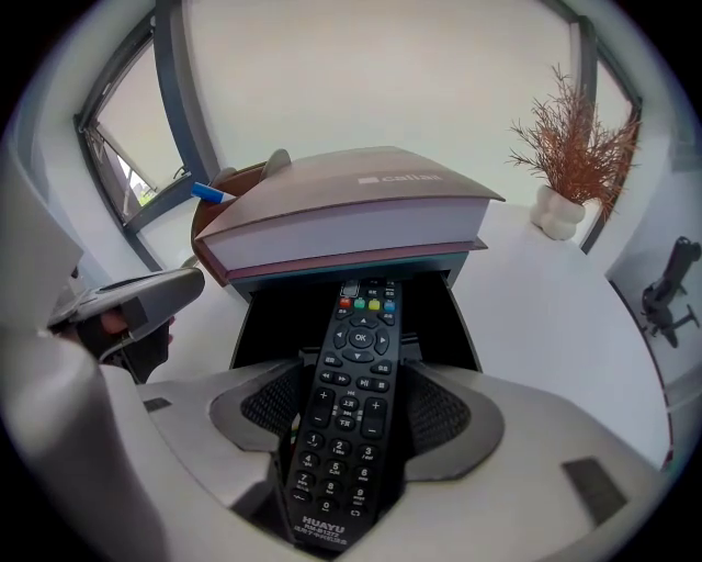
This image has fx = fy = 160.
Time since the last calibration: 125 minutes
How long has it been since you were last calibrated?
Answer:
It has been 125 minutes since the last calibration.
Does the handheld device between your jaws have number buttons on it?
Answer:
Yes, it has number buttons on its lower half.
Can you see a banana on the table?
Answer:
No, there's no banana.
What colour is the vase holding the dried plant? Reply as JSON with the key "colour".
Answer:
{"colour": "white"}
Give me the direct distance from the spot at [352, 215] to the remote control at [363, 317]. Give it in cm. Round it. Leave out the unit.
Answer:
7
Check if the spot at [352, 215] is closer to camera than pixel [233, 349]. True or false?
Answer:
true
What's the depth to pixel [338, 270] in cm? Round it. Leave out the unit.
Answer:
9
4 cm — is the remote control at [363, 317] closer than that to the camera? True or false?
Answer:
false
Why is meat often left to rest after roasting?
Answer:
Resting lets the juices settle back through the meat so that fewer run out when it's carved.
